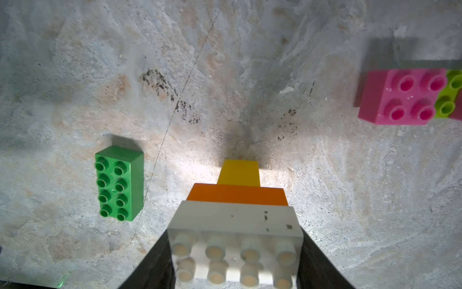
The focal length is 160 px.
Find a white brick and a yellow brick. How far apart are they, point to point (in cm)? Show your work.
White brick: pixel (234, 220), depth ≈ 8.2 cm
Yellow brick: pixel (239, 172), depth ≈ 13.3 cm
Difference in the image plane ≈ 1.4 cm
Depth difference = 13.3 − 8.2 = 5.1 cm
Total distance = √(difference in the image plane² + depth difference²) = √(1.4² + 5.1²) = 5.3 cm
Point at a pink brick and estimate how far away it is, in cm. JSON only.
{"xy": [399, 97], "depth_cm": 10.1}
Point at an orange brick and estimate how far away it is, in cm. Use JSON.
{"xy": [237, 195], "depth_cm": 10.2}
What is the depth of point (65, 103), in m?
0.143
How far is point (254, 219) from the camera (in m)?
0.082
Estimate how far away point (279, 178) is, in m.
0.157
